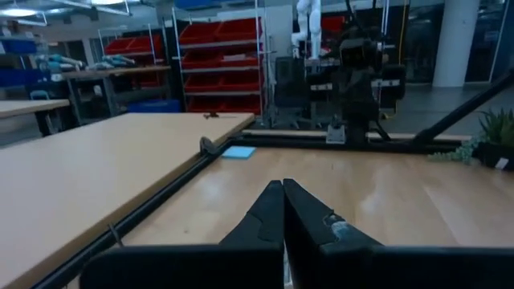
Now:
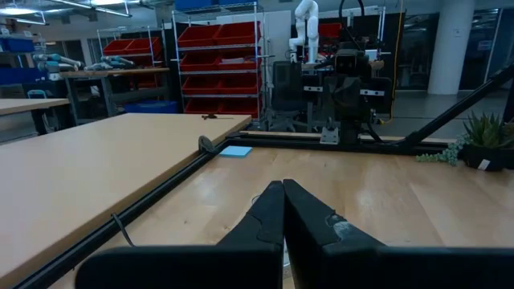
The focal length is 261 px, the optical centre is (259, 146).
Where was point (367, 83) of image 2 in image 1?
moved
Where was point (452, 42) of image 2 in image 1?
[458, 33]
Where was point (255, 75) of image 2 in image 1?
[257, 72]
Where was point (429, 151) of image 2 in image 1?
[441, 149]
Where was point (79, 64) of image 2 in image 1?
[80, 64]
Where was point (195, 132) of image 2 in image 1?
[196, 132]
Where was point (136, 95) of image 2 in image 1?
[139, 94]
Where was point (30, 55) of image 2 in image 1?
[32, 56]
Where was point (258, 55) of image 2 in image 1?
[260, 51]
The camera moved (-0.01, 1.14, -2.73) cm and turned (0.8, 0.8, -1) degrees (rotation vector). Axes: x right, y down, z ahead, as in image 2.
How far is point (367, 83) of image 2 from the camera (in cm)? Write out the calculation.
Same point in image 1: it moved, so can't triangulate
Depth ≈ 54.3 cm
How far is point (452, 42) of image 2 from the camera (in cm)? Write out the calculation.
Same point in image 1: (458, 33)
Lens distortion: small
Without the rotation = (458, 33) rotated by (-0.8, -0.8, 1) degrees = (453, 42)
Shift in x = 453 − 452 = 1 px, too small to triangulate
Depth ≈ 467.2 cm
